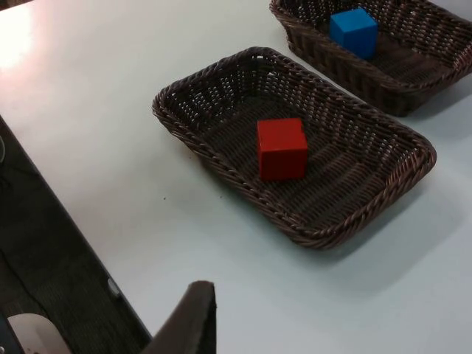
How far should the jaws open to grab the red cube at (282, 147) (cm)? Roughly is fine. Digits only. 5
